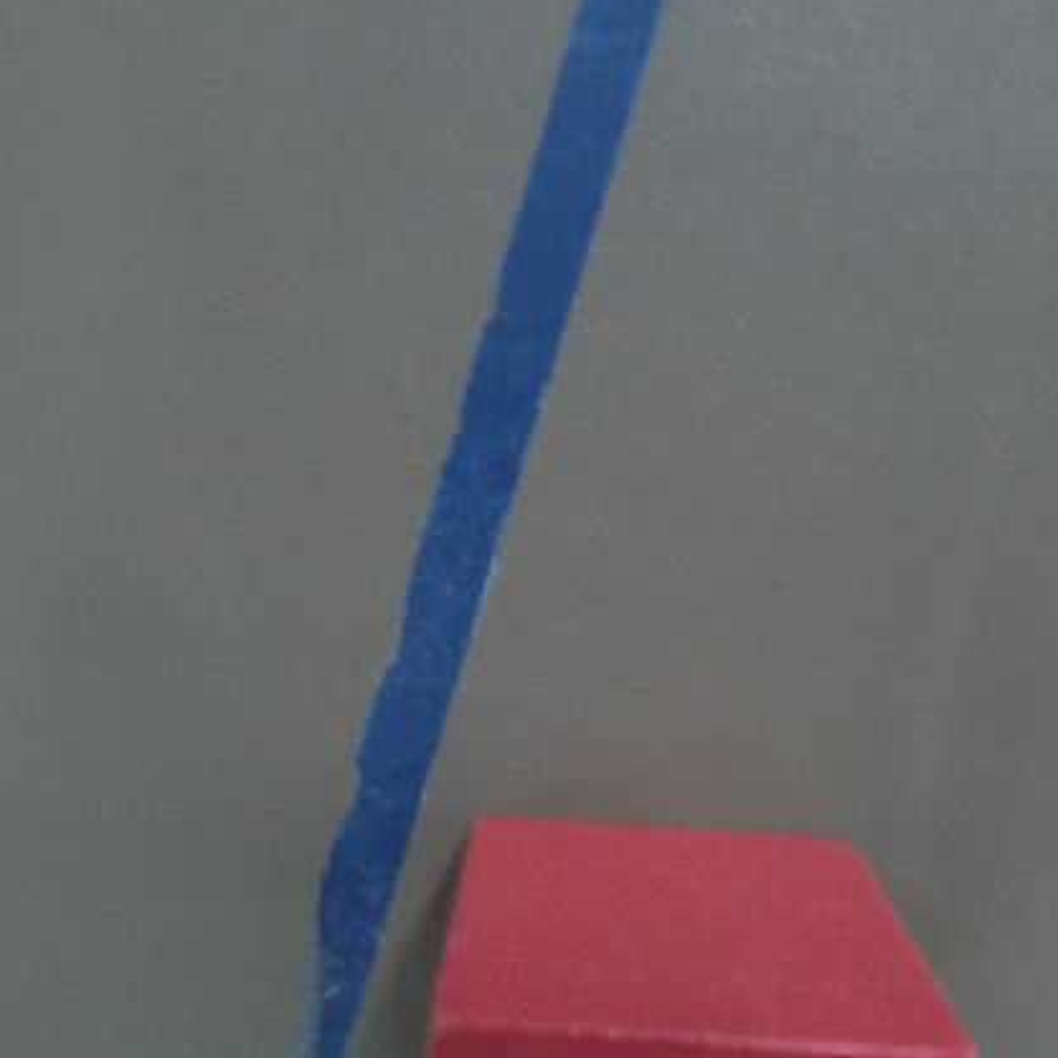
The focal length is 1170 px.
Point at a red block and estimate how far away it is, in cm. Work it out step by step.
Location: (638, 973)
Edges: (442, 971), (927, 971)
Size in pixels = 927 - 442 = 485 px
Actual size ≈ 4.9 cm
Depth = focal length · actual size / size in pixels = 1170 · 4.9 / 485 = 11.8 cm
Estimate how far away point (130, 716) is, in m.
0.156
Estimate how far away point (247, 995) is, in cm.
16.0
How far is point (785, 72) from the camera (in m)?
0.148
